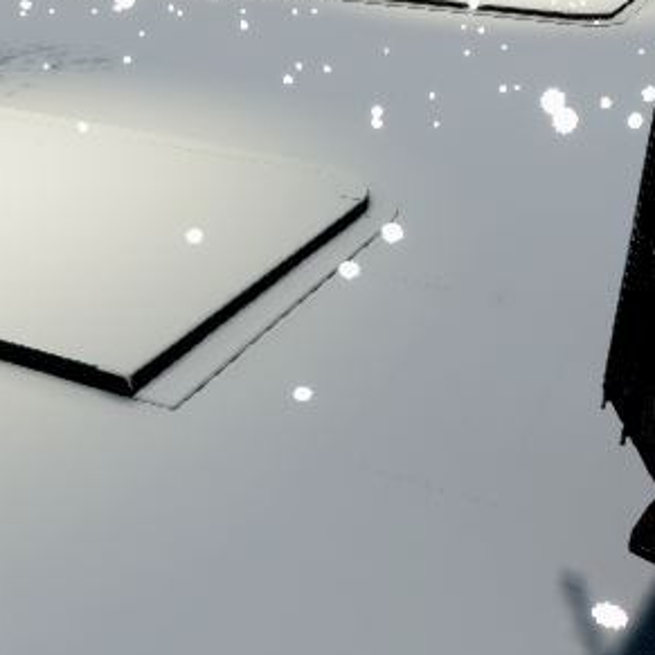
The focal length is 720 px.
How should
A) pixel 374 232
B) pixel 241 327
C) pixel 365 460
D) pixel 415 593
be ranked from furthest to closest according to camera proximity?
pixel 374 232 → pixel 241 327 → pixel 365 460 → pixel 415 593

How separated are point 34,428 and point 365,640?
3491 mm

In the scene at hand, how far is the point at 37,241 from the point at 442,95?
30.0 ft

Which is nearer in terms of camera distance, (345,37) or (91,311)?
(91,311)

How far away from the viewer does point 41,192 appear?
1030cm

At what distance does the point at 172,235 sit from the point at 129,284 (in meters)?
1.21

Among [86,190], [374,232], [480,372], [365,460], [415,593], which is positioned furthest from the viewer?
[86,190]

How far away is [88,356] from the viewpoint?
6827mm

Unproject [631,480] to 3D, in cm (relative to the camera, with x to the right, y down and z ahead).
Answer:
(240, 120, 527)

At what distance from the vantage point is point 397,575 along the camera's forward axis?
4.72 meters

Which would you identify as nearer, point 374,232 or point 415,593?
point 415,593

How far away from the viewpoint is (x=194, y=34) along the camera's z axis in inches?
806

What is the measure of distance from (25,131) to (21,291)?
5.54 m

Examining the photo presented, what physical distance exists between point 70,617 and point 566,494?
346cm

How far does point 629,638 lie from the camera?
4099 mm

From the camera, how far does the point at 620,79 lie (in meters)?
16.1

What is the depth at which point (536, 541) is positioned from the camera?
191 inches

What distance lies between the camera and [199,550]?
16.7 ft

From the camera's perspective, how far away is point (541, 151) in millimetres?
11955

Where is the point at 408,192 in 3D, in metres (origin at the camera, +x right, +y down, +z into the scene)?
(1.25, -1.95, 10.62)

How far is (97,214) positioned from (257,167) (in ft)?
7.84

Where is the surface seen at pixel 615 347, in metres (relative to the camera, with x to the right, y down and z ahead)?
(1.46, 0.10, 3.44)

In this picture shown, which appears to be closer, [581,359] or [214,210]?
[581,359]
